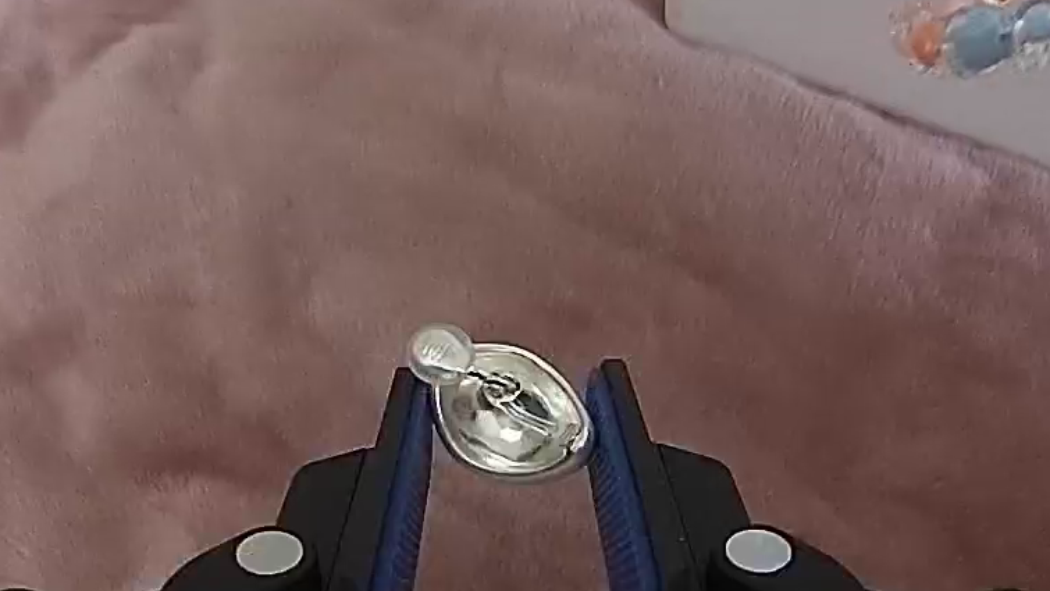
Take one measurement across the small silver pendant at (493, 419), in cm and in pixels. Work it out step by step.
Actual size ≈ 1.8 cm
Opposite edges: (481, 470), (513, 346)
Size in the image = √((513 − 481)² + (470 − 346)²) = 128 px
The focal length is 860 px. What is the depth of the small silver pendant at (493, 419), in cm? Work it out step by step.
Depth = focal length × actual size ÷ size in the image = 860 × 1.8 ÷ 128 = 12.1 cm
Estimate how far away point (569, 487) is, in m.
0.177
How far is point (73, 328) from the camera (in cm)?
20.4
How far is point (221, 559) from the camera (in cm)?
7.6
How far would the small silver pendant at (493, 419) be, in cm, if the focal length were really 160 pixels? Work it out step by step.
Depth = focal length × actual size ÷ size in the image = 160 × 1.8 ÷ 128 = 2.2 cm
